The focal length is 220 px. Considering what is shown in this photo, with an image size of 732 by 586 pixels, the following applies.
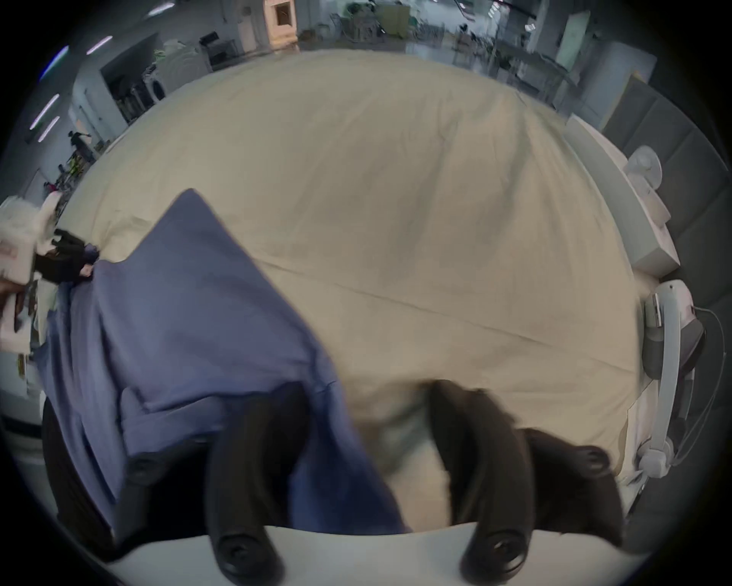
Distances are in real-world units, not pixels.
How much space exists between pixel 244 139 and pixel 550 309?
0.983 feet

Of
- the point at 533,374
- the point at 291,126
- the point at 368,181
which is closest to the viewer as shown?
the point at 533,374

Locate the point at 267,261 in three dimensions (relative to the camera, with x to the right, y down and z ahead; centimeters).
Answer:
(-5.6, -1.8, 11.4)

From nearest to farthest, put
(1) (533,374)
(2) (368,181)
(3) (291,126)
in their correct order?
(1) (533,374) < (2) (368,181) < (3) (291,126)

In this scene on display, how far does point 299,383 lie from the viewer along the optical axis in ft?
0.333

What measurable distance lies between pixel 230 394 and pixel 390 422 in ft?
0.285

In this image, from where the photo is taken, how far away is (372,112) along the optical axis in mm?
178

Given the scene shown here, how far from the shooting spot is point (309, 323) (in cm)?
10.4

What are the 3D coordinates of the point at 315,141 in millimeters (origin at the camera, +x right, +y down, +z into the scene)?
(-44, -130, 154)

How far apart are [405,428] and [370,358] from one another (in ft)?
0.127

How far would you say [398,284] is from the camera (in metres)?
0.112

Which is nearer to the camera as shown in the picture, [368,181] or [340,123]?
[368,181]

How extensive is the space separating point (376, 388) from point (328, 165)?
15.1 centimetres

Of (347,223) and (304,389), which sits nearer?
(304,389)

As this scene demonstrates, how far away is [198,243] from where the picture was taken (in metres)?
0.116

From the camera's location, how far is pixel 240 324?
0.101 metres

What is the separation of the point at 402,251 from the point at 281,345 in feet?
0.266

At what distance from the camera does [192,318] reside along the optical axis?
99mm

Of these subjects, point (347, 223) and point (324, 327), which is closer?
point (324, 327)

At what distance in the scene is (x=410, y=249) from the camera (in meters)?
0.119

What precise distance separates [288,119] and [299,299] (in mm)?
201

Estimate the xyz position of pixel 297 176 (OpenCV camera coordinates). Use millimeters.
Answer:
(-49, -85, 138)

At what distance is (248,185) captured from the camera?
0.135 meters
